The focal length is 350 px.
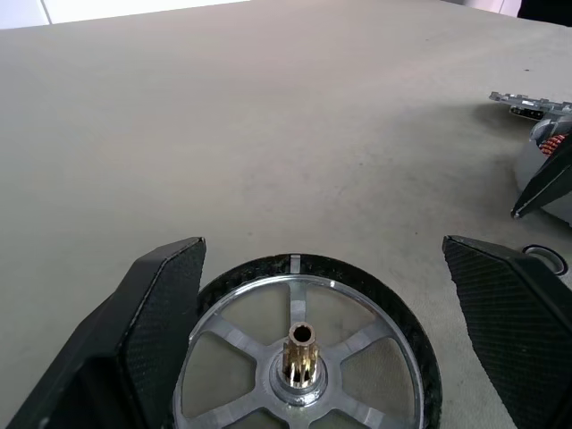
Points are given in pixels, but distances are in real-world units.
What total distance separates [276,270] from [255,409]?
0.156ft

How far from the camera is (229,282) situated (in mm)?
124

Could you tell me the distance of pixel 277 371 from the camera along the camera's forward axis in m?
0.104

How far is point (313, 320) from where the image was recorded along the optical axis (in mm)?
123

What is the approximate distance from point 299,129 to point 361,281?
0.134 metres

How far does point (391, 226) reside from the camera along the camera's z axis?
0.163 metres

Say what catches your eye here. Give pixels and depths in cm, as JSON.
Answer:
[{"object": "spoked rotor", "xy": [300, 352], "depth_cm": 9.1}]

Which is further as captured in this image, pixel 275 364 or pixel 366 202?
pixel 366 202

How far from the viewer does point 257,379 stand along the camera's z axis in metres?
0.106

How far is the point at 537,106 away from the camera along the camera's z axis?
0.702ft

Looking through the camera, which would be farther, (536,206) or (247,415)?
(536,206)

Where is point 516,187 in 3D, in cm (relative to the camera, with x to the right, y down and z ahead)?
(12.5, -1.6, 18.4)

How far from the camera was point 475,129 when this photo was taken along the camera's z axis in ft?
0.763

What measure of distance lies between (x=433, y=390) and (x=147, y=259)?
0.088 meters

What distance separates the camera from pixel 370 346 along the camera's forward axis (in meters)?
0.118

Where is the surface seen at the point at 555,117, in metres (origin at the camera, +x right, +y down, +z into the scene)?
(0.147, -0.054, 0.184)

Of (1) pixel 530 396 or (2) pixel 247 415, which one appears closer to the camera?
(1) pixel 530 396
